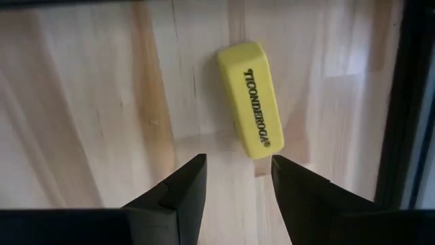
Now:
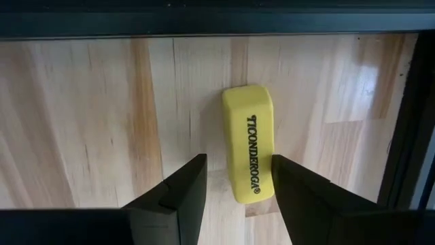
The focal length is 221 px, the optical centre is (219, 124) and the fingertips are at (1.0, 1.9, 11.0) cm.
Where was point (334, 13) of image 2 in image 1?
out of view
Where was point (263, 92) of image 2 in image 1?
[256, 47]
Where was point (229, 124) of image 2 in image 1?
[229, 84]
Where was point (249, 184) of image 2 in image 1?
[258, 138]
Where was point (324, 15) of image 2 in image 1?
out of view
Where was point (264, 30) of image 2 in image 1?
out of view
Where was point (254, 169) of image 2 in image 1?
[260, 122]
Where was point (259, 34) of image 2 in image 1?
out of view
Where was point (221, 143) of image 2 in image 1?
[225, 103]
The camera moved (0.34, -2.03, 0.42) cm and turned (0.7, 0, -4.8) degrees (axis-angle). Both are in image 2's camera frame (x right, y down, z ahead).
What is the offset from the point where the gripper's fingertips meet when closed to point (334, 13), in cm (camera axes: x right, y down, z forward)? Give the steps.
Match in image 1: out of view, so can't triangulate
Estimated depth ≈ 9.4 cm
Right of the camera = (x - centre x) * depth / focal length = (334 - 219) * 9.4 / 221 = 4.9 cm
Down from the camera = (y - centre y) * depth / focal length = (13 - 124) * 9.4 / 221 = -4.7 cm
From the fingertips = (right, down, depth) - fingertips = (4.9, -4.7, 9.4) - (1.0, 1.9, 11.0) = (3.9, -6.6, -1.6) cm
Between the fingers? no
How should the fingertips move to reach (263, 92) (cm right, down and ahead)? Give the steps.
Match in image 1: (256, 47)
Lens distortion: small
With the camera's turn undone = (256, 47) rotated by (-0.7, 0, 4.8) degrees = (262, 53)
Parallax in y = 53 - 92 = -39 px
Pixels from centre = 53 - 124 = -71 px
Depth = (focal length * move down - pixels from centre * move ahead) / parallax = (221 * (-2.03) - (-71) * 0.42) / (-39) = (-448.63 - (-29.82)) / (-39) = -418.81 / (-39) = 10.7 cm
Right of the camera = (x - centre x) * depth / focal length = (263 - 219) * 10.7 / 221 = 2.1 cm
Down from the camera = (y - centre y) * depth / focal length = (92 - 124) * 10.7 / 221 = -1.5 cm
From the fingertips = (right, down, depth) - fingertips = (2.1, -1.5, 10.7) - (1.0, 1.9, 11.0) = (1.1, -3.4, -0.3) cm
Between the fingers? no
